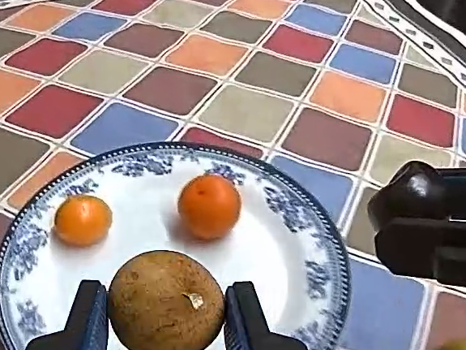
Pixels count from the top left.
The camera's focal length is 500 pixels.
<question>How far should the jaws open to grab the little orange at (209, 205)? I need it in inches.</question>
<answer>Maybe 1.6 in.</answer>
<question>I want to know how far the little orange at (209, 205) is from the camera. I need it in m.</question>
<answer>It's 0.309 m away.</answer>
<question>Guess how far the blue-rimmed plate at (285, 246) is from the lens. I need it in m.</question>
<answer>That's 0.316 m.</answer>
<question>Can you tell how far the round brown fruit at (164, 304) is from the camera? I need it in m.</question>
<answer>0.108 m, roughly.</answer>
